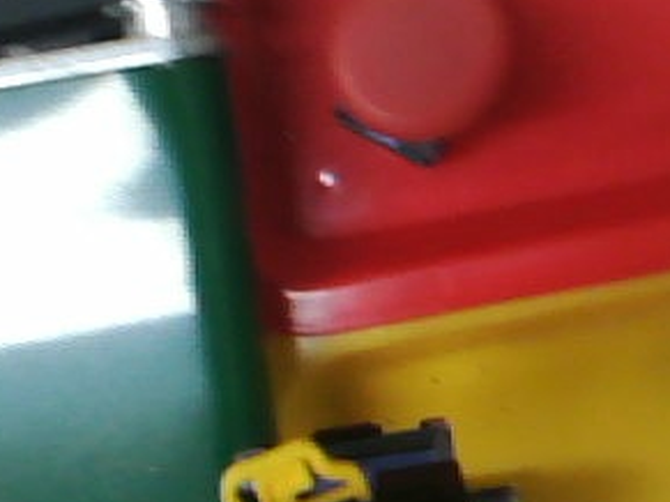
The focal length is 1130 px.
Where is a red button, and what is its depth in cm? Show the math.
Pixel: (422, 40)
Endpoints: (332, 48), (509, 48)
Size in the image = 509 − 332 = 177 px
Actual size ≈ 3.6 cm
Distance from the camera = focal length × actual size / size in the image = 1130 × 3.6 / 177 = 23.0 cm
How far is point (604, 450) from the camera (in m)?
0.306
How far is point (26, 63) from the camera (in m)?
0.238
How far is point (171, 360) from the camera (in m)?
0.244
